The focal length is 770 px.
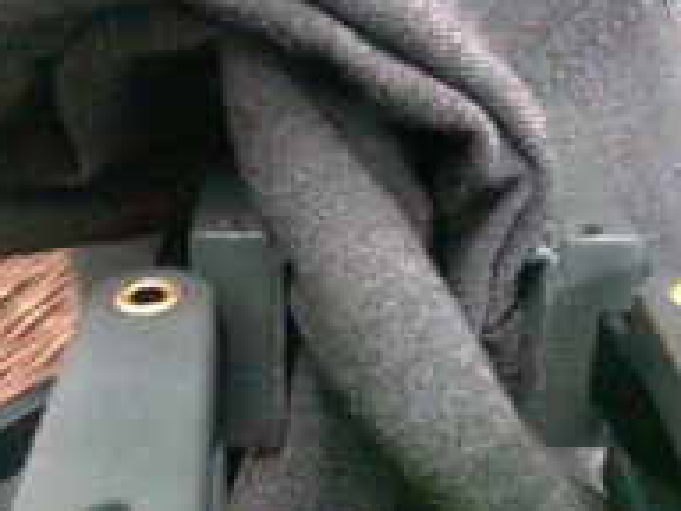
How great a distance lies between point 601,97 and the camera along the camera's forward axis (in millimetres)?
109

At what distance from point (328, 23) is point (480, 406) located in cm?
3.9

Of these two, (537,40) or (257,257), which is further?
(537,40)

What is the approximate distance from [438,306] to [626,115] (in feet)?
0.176

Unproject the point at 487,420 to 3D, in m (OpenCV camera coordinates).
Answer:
(0.014, 0.015, 0.074)

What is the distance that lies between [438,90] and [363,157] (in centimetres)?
1.1

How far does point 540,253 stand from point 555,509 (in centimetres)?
2.5

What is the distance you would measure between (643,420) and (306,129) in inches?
1.69

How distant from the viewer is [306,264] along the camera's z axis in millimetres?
78

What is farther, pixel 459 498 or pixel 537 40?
pixel 537 40

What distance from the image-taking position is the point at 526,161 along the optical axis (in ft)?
0.262

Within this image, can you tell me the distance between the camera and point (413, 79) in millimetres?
74

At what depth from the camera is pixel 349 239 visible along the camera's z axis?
77 millimetres

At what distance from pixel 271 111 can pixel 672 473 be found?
0.166ft

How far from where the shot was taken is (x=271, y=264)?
80 mm

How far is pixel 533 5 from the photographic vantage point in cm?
10.4

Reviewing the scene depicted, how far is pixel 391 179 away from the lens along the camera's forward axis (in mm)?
81

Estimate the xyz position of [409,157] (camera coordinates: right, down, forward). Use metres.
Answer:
(0.007, -0.010, 0.082)

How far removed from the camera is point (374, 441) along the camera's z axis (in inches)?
3.34

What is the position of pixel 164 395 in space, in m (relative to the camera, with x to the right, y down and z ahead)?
(-0.014, 0.011, 0.062)
